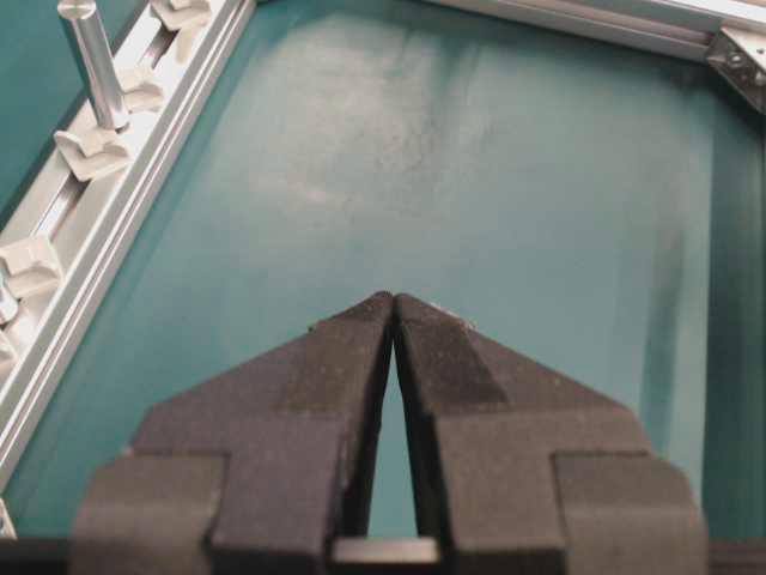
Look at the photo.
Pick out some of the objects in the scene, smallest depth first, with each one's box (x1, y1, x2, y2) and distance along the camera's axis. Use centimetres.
1. silver metal rod: [57, 0, 129, 129]; 23.8 cm
2. aluminum profile rail: [0, 0, 256, 489]; 25.3 cm

